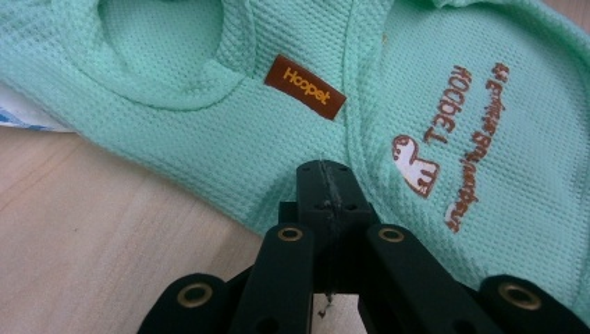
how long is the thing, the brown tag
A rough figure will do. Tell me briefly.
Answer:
It measures roughly 1 inch.
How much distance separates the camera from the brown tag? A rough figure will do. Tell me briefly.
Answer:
4 inches.
